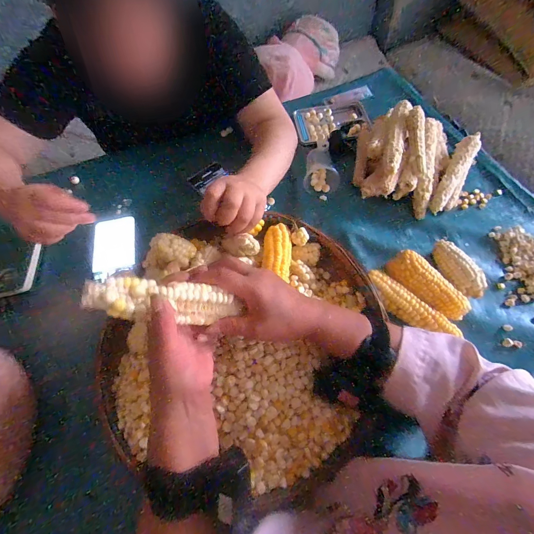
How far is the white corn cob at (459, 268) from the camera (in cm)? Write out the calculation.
Edge pixels: (434, 245), (484, 293)
Actual span ≈ 10.9 cm
Apparent span = √((484 − 434)² + (293 − 245)²) = 69 px
Focal length ≈ 290 px
Distance from the camera = focal length × actual span ÷ apparent span = 290 × 10.9 ÷ 69 = 45.8 cm
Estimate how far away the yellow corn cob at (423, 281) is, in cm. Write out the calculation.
Edge pixels: (394, 257), (467, 313)
Actual span ≈ 14.0 cm
Apparent span = √((467 − 394)² + (313 − 257)²) = 92 px
Distance from the camera = focal length × actual span ÷ apparent span = 290 × 14.0 ÷ 92 = 44.1 cm
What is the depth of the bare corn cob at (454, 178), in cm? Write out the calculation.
Edge pixels: (471, 134), (440, 211)
Actual span ≈ 15.2 cm
Apparent span = √((471 − 440)² + (211 − 134)²) = 83 px
Distance from the camera = focal length × actual span ÷ apparent span = 290 × 15.2 ÷ 83 = 53.1 cm
